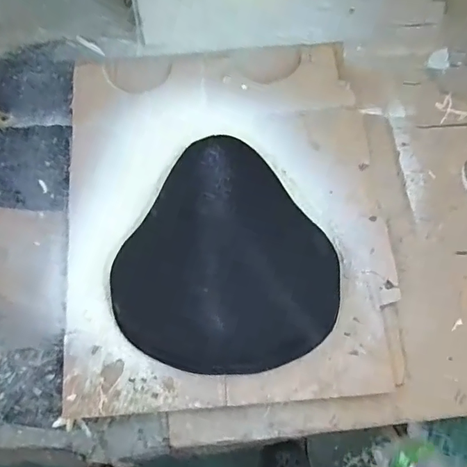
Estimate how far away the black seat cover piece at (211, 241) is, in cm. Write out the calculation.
Opposite edges: (224, 135), (224, 374)
Physical size ≈ 36.2 cm
Size in pixels = 374 − 135 = 239 px
Focal length ≈ 430 px
Distance from the camera = focal length × physical size / size in pixels = 430 × 36.2 / 239 = 65.1 cm
